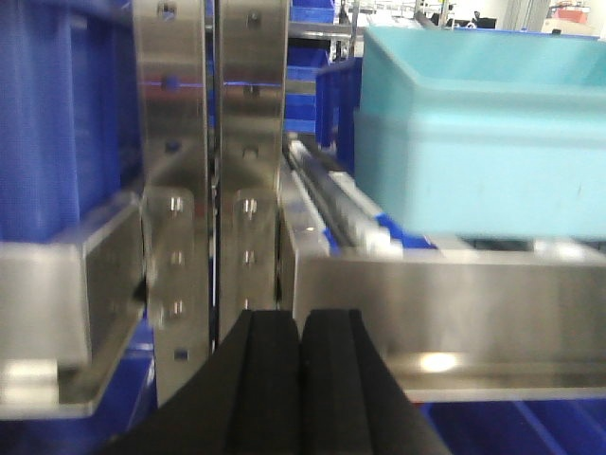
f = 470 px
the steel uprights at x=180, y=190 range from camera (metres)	0.362
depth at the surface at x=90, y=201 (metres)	0.328
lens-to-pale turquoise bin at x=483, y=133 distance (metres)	0.385
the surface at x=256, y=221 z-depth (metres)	0.392
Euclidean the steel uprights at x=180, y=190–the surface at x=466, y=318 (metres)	0.222
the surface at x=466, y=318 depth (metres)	0.298
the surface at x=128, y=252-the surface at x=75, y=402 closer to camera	surface at x=75, y=402
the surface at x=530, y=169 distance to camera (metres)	0.399
